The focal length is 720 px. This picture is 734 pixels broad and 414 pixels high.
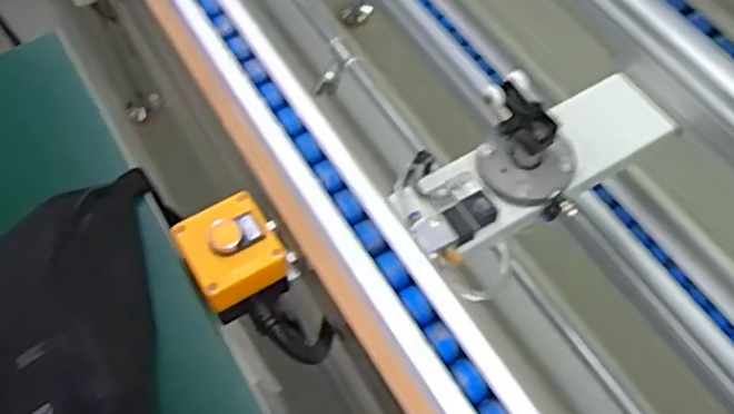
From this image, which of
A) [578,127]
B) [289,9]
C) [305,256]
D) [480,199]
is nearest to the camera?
[305,256]

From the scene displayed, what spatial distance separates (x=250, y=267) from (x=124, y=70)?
113.0cm

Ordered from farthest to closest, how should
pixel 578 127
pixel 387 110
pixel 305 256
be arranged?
pixel 387 110
pixel 578 127
pixel 305 256

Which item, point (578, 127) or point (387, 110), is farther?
point (387, 110)

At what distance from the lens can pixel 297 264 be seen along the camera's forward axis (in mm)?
643

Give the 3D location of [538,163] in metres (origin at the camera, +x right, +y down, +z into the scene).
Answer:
(0.180, -0.046, 0.752)

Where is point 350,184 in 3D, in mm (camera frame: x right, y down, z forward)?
(-15, -21, 663)

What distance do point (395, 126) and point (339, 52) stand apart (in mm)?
171

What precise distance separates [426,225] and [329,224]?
0.403 ft

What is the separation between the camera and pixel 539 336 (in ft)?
3.466

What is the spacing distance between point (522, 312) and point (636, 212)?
0.223 metres

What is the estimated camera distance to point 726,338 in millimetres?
946

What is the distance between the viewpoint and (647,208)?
1066mm

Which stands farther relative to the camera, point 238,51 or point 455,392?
point 238,51

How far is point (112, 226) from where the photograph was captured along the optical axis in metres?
0.606

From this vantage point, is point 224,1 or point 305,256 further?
point 224,1

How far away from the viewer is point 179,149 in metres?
1.701

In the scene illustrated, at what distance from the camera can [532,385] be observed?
107.1 cm

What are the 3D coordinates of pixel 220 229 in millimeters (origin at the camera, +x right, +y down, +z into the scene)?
(-120, 19, 591)

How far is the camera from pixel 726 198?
1029 mm

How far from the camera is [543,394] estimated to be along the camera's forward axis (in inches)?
42.07

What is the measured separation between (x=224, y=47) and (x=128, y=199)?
0.657ft

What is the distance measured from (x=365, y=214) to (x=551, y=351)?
53.2cm
